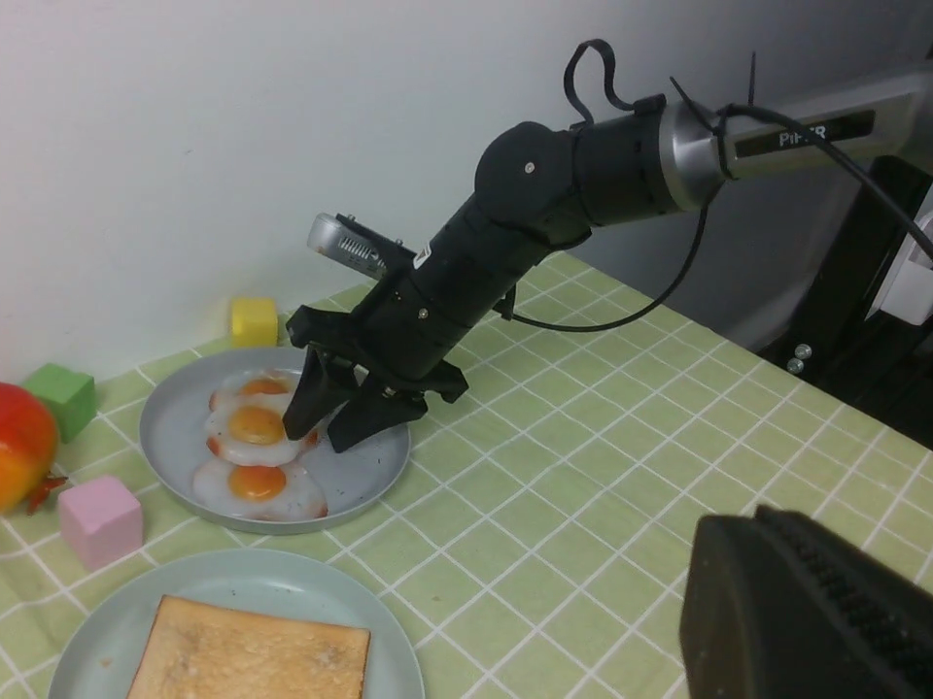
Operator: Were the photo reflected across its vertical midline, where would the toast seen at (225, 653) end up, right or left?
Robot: right
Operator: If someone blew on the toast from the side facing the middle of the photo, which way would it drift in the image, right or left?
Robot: left
